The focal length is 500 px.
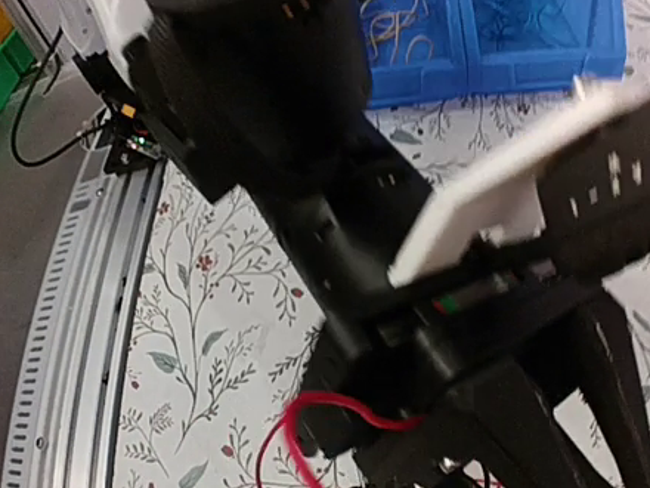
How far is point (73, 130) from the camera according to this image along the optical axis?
624mm

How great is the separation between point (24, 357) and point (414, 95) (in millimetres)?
456

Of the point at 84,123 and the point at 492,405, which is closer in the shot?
the point at 492,405

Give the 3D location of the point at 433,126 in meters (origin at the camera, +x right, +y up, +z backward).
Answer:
(0.100, 0.110, -0.454)

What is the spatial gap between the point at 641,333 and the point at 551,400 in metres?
0.217

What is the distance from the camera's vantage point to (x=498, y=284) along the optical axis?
12.6 cm

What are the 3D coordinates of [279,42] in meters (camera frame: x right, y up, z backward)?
(-0.012, 0.049, -0.117)

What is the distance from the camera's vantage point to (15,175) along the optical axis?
2.012 ft

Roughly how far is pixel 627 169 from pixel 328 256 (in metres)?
0.093

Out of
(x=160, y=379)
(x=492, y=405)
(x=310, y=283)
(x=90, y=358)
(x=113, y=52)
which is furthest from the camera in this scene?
(x=90, y=358)

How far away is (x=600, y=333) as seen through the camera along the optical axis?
122mm

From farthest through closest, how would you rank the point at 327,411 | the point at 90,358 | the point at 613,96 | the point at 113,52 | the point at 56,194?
the point at 56,194
the point at 90,358
the point at 113,52
the point at 327,411
the point at 613,96

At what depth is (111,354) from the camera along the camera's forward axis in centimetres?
41.0

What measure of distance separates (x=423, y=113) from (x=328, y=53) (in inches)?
14.27

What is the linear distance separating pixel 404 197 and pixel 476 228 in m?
0.041

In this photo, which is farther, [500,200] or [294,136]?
[294,136]

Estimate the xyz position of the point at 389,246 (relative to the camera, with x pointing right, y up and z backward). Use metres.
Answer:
(0.018, -0.001, -0.141)

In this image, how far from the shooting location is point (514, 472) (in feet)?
0.324

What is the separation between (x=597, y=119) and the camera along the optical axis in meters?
0.076

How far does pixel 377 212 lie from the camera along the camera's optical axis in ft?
0.488

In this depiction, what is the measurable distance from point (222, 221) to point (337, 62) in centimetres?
34.1

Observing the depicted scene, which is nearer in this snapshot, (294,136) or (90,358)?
(294,136)

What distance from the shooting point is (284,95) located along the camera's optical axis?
0.130 meters
